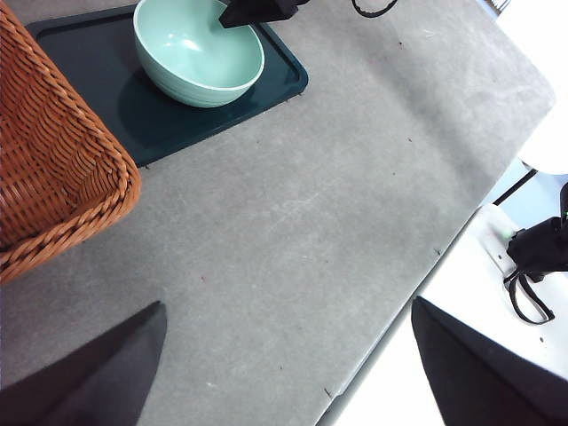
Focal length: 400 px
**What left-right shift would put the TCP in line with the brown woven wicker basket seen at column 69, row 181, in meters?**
My estimate is 0.167 m left.

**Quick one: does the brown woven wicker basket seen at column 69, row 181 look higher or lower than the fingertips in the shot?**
In the shot, the brown woven wicker basket seen at column 69, row 181 appears higher than the fingertips.

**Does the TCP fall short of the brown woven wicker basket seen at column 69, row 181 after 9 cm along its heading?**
yes

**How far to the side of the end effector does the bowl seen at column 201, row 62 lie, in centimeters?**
9.5 cm left, more or less.

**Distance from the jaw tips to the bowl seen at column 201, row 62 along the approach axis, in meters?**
Estimated 0.354 m.

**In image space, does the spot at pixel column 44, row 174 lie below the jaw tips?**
No.

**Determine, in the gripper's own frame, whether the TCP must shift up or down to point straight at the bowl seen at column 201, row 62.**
Shift up.

